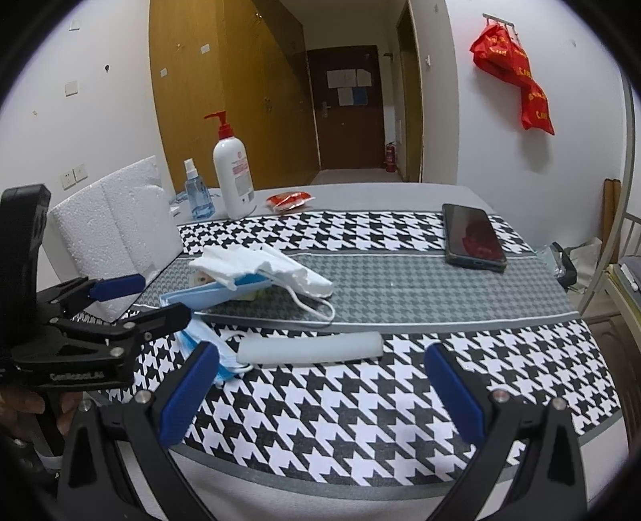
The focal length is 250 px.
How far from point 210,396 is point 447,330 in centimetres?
19.3

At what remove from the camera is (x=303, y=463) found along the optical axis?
0.11m

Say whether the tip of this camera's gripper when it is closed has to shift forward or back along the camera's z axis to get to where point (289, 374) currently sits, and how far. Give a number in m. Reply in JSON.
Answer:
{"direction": "forward", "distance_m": 0.038}

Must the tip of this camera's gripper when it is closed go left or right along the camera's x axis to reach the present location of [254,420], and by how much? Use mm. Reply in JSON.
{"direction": "left", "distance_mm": 45}

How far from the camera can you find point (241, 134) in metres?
1.37

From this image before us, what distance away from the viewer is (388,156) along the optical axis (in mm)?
3278

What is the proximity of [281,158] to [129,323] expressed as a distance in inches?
89.93

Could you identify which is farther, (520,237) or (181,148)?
(181,148)

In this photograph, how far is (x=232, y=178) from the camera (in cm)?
37.3

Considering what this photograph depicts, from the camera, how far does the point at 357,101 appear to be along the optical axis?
2.98m

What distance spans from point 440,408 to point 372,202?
1.151 feet

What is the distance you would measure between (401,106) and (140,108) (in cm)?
265.8

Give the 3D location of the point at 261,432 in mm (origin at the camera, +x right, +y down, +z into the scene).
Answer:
(-38, 103, 130)

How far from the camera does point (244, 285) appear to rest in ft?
0.64

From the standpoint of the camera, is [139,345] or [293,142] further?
[293,142]

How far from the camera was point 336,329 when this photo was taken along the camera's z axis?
0.20m

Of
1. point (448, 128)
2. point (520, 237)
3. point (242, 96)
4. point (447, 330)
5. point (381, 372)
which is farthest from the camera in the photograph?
point (242, 96)

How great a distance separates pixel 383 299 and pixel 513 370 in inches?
5.29

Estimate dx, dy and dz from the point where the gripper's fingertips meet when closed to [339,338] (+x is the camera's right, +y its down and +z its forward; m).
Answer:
(0.012, 0.011, 0.046)

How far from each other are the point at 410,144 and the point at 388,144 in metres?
1.08

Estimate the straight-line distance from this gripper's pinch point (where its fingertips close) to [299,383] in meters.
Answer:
0.05

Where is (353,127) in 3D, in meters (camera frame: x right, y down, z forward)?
(0.503, -2.216, 3.255)

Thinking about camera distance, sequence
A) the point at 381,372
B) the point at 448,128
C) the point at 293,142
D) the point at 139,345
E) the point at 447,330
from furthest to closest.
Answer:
the point at 293,142
the point at 448,128
the point at 447,330
the point at 381,372
the point at 139,345

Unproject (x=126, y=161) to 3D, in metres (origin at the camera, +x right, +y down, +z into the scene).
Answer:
(-1.189, -0.678, 1.029)

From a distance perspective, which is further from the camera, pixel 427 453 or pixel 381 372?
pixel 381 372

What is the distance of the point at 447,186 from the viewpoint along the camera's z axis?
46.6 centimetres

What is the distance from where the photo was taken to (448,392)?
8.0cm
